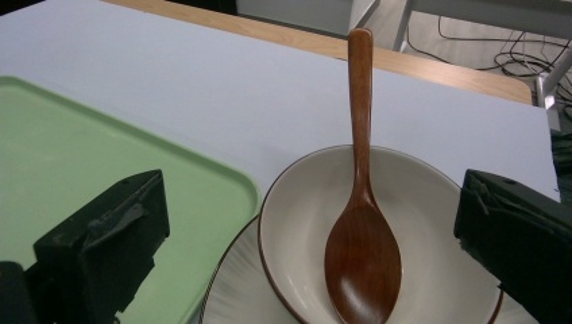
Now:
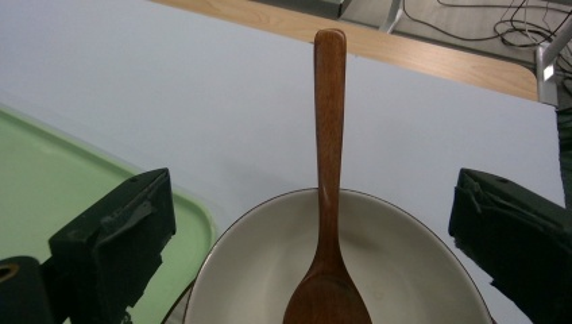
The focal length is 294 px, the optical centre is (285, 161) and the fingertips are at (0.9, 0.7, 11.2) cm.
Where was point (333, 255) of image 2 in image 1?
[366, 194]
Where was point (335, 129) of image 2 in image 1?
[365, 100]
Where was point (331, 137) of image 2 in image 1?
[362, 105]
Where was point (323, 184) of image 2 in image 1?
[357, 138]
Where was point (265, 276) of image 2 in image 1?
[306, 222]
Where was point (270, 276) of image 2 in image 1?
[310, 222]
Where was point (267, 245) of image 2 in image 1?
[308, 195]
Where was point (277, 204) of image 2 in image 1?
[316, 158]
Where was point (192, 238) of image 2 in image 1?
[238, 202]
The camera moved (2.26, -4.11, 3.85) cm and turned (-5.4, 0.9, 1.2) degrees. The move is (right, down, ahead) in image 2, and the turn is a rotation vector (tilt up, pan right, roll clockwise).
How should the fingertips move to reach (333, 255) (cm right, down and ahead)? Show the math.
Match in image 1: (366, 194)
Lens distortion: small
With the camera's turn undone = (366, 194) rotated by (5.4, -0.9, -1.2) degrees = (361, 164)
Disparity in y = 164 − 255 = -91 px
Pixels from centre = 164 − 161 = 3 px
Depth = (focal length × move down − pixels from centre × move ahead) / disparity = (294 × (-4.11) − 3 × 3.85) / (-91) = (-1208.34 − 11.55) / (-91) = -1219.89 / (-91) = 13.4 cm
Right of the camera = (x − centre x) × depth / focal length = (333 − 285) × 13.4 / 294 = 2.2 cm
Down from the camera = (y − centre y) × depth / focal length = (255 − 161) × 13.4 / 294 = 4.3 cm
Offset = (right, down, depth) − fingertips = (2.2, 4.3, 13.4) − (0.9, 0.7, 11.2) = (1.3, 3.6, 2.2) cm
Between the fingers? no
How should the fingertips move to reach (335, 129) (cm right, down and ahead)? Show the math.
Match in image 1: (365, 100)
Lens distortion: small
With the camera's turn undone = (365, 100) rotated by (5.4, -0.9, -1.2) degrees = (360, 69)
Disparity in y = 69 − 129 = -60 px
Pixels from centre = 69 − 161 = -92 px
Depth = (focal length × move down − pixels from centre × move ahead) / disparity = (294 × (-4.11) − (-92) × 3.85) / (-60) = (-1208.34 − (-354.2)) / (-60) = -854.14 / (-60) = 14.2 cm
Right of the camera = (x − centre x) × depth / focal length = (335 − 285) × 14.2 / 294 = 2.4 cm
Down from the camera = (y − centre y) × depth / focal length = (129 − 161) × 14.2 / 294 = -1.5 cm
Offset = (right, down, depth) − fingertips = (2.4, -1.5, 14.2) − (0.9, 0.7, 11.2) = (1.5, -2.2, 3.0) cm
Between the fingers? no
